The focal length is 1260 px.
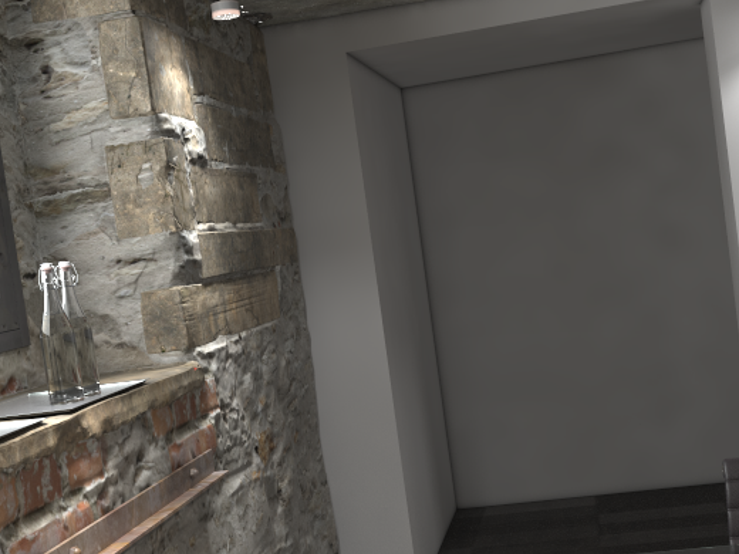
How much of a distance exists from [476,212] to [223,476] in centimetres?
293

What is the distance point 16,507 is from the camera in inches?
87.8

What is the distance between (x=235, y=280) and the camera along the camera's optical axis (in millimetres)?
3815

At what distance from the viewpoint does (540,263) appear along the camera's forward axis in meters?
5.86

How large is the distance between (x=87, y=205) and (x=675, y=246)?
322 cm

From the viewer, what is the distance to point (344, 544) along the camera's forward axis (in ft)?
15.4

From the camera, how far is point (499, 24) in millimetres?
4487

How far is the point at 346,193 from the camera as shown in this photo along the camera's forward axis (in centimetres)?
461

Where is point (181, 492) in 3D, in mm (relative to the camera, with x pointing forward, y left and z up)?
(3008, 449, -514)

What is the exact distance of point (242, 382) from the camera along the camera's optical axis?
374 centimetres

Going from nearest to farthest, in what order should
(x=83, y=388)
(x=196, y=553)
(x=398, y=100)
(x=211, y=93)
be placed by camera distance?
(x=83, y=388) < (x=196, y=553) < (x=211, y=93) < (x=398, y=100)

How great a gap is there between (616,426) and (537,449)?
1.25 ft

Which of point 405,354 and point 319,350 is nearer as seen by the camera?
point 319,350

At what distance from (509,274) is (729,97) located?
1747 millimetres

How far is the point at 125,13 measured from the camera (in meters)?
3.30

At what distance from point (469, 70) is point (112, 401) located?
3.32 metres

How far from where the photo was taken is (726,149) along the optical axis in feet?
14.4

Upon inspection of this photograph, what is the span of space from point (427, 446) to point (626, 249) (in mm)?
1354

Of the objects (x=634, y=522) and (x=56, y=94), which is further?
(x=634, y=522)

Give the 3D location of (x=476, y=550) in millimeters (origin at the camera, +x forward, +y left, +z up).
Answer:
(5171, -444, -1132)

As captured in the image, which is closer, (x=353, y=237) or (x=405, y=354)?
(x=353, y=237)

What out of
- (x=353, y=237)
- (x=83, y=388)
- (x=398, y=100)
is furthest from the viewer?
(x=398, y=100)

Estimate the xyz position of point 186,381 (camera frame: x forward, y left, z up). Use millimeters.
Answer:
(3175, 458, -263)
